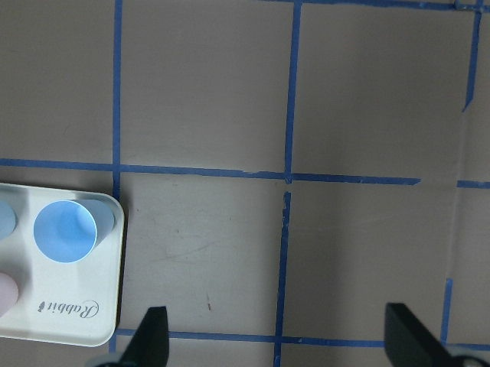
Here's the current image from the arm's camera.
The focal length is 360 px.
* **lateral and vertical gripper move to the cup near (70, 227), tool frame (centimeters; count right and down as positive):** -25.3, 3.6
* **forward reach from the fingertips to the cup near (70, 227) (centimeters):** 31.6
